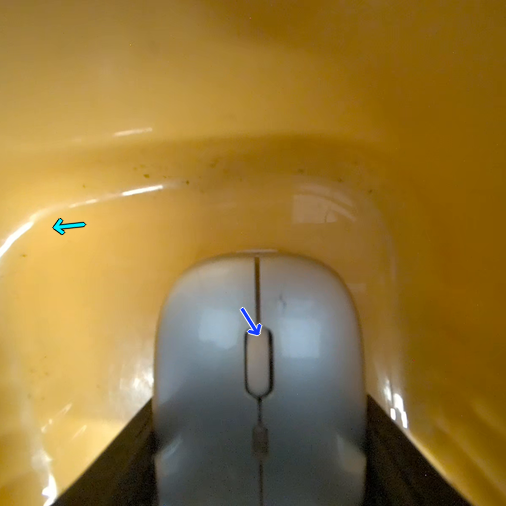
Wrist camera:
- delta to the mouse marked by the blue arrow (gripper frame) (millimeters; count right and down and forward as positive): (-2, -39, -9)
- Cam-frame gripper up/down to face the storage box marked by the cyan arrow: up
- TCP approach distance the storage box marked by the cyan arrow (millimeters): 13
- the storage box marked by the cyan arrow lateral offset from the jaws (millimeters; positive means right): -62
